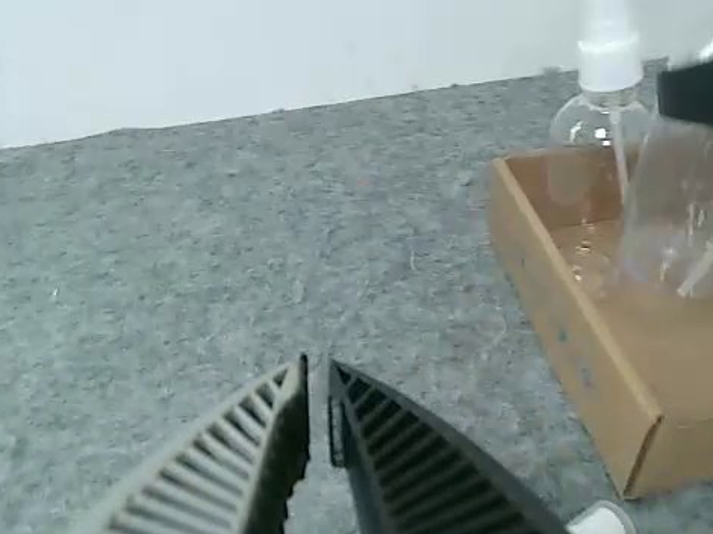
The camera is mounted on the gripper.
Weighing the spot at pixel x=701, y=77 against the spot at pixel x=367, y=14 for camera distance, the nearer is the spot at pixel x=701, y=77.
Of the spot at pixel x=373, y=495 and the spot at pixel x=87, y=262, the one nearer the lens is the spot at pixel x=373, y=495.
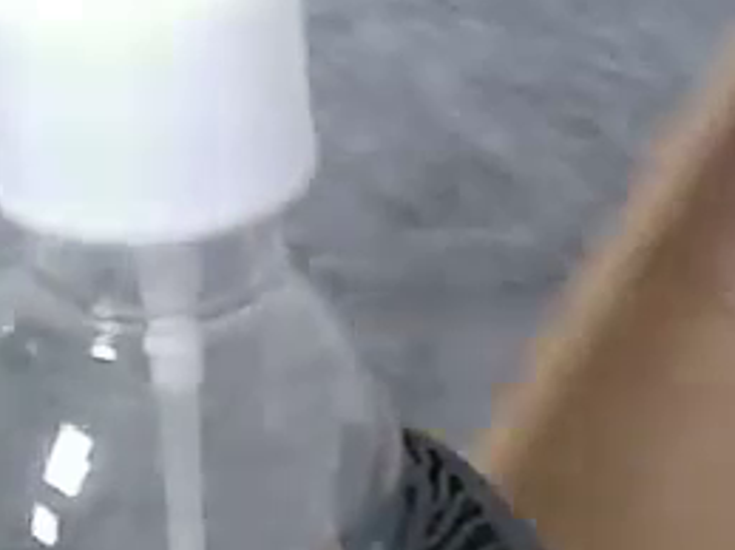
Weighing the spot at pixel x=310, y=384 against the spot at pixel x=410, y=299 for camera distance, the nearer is the spot at pixel x=310, y=384.
